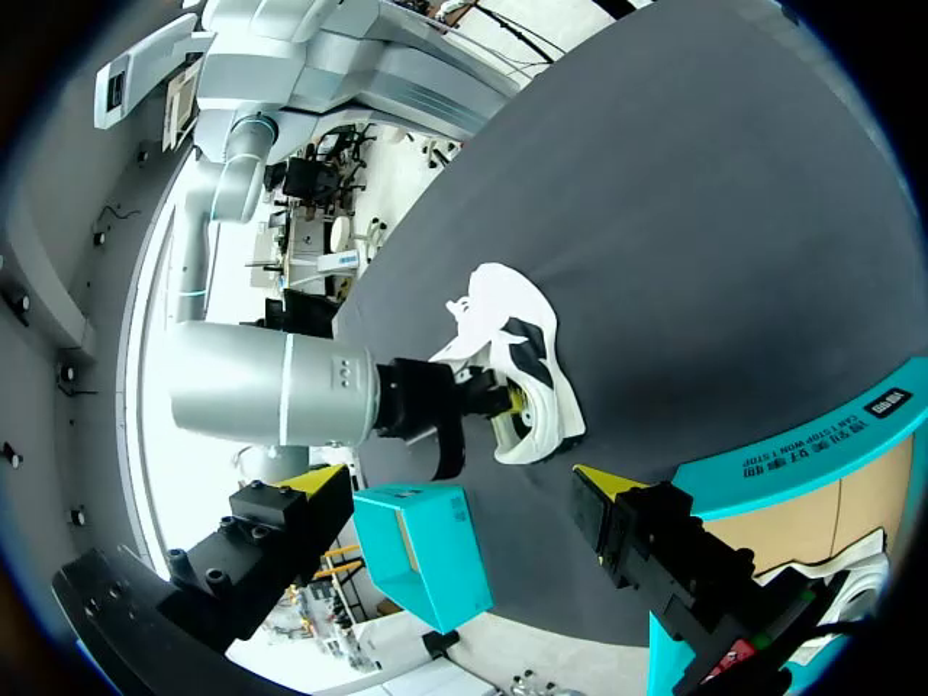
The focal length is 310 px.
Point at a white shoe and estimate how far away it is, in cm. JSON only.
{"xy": [515, 364], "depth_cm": 35.6}
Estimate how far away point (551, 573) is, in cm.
39.8
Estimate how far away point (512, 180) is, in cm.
44.9
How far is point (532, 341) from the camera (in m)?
0.383
